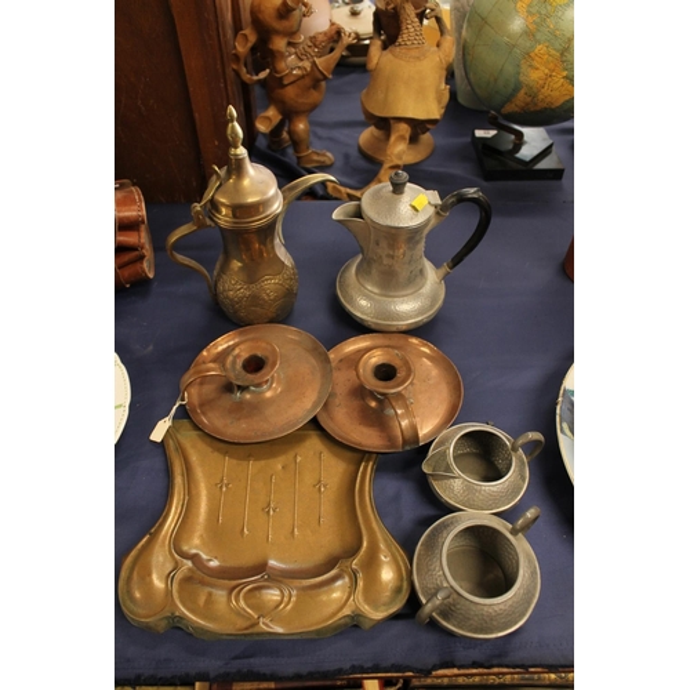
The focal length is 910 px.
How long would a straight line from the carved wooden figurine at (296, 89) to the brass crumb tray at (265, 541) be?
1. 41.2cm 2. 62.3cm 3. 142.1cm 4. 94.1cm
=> 2. 62.3cm
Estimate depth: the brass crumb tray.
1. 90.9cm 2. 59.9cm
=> 1. 90.9cm
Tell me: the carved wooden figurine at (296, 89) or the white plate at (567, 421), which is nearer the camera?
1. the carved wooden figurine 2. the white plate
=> 2. the white plate
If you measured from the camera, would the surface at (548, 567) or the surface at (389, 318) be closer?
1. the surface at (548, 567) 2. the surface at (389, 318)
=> 1. the surface at (548, 567)
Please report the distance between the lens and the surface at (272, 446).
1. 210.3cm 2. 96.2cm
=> 2. 96.2cm
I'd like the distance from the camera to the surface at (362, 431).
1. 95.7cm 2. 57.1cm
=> 1. 95.7cm
